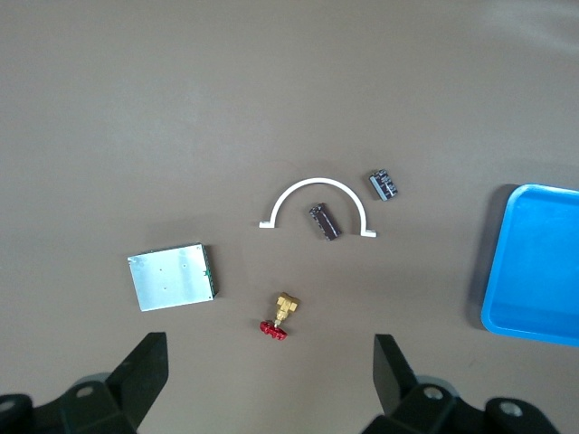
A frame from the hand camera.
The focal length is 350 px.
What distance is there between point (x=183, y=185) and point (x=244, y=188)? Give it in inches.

4.2

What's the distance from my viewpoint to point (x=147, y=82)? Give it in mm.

590

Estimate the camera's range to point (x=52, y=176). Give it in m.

0.613

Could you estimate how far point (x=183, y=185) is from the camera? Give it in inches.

24.1

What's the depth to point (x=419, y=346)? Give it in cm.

64.3

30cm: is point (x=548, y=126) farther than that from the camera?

yes

